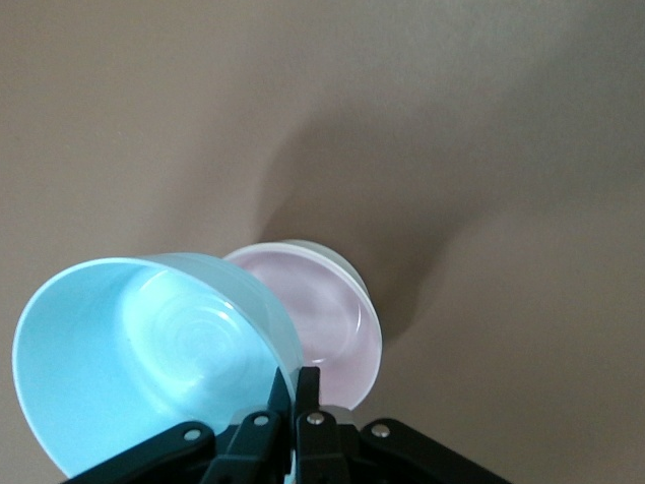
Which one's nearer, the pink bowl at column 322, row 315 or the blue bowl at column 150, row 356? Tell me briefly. The blue bowl is nearer.
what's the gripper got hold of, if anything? the light blue container's side
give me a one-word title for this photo containers
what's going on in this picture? a black gripper is at the side of a light blue round container, with a pale pinkish-white one next to it on a plain beige surface.
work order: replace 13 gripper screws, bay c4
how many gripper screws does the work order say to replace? it says to replace 13 screws.
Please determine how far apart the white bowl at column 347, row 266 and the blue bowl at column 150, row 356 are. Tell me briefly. Around 12.5 cm, point to point.
